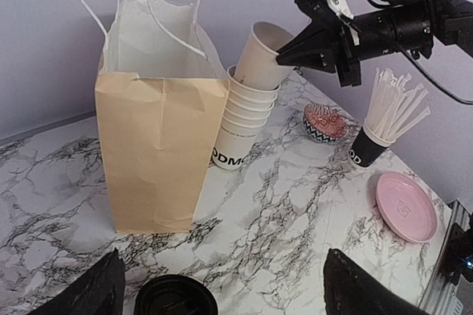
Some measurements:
[request] If the hand keeps moving straight where it points, how far until the fingertips are level with the cup at (258,70)?
[reply] 30.8 cm
[request] Of the brown paper bag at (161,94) and the black lid, which is nearer to your fingertips?
[reply] the brown paper bag
[request] What planar move lines the claw up with the cup at (258,70), no forward motion?
[reply] right by 5.0 cm; up by 0.5 cm
